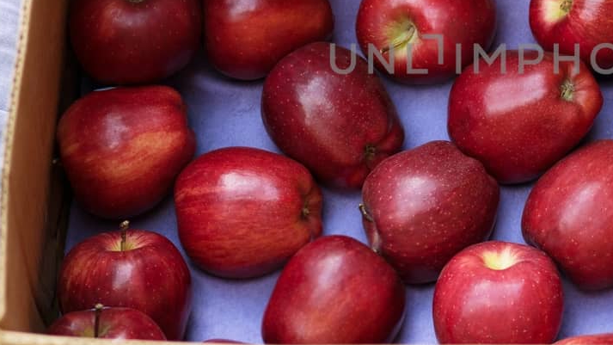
Relative to the camera, the red apple seen at x=522, y=112 sits at a depth of 92.6 centimetres.
Edge to edge, the red apple seen at x=522, y=112 spans 7.8 centimetres.
